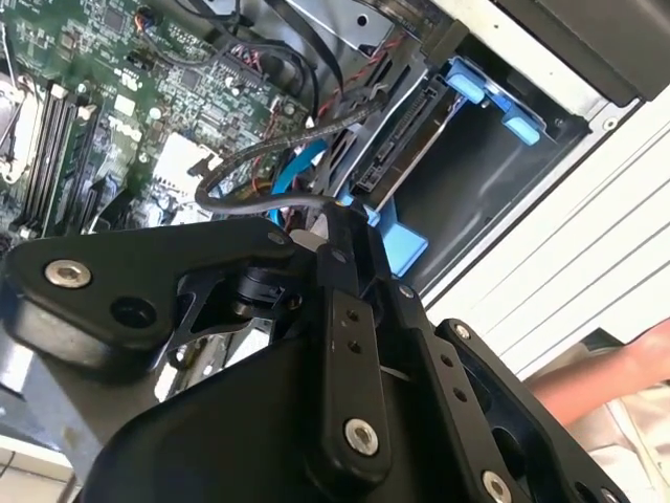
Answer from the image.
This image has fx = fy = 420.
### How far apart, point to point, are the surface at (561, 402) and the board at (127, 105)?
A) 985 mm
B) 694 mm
B

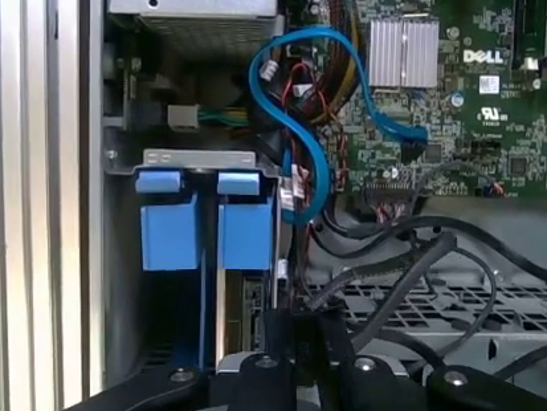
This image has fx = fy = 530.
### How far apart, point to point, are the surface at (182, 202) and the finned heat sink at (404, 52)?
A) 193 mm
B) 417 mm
A

